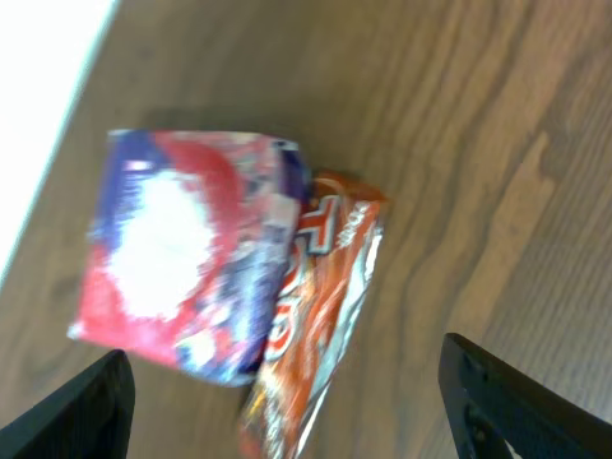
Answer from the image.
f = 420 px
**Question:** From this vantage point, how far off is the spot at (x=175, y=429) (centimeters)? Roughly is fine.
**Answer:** 27

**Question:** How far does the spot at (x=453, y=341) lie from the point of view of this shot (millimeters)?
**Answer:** 92

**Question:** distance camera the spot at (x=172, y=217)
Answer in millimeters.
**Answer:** 212

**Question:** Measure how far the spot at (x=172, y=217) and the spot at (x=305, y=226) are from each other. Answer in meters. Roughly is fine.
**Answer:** 0.07

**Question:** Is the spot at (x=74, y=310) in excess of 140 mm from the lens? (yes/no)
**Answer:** Yes.

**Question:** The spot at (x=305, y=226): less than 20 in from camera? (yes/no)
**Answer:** Yes.

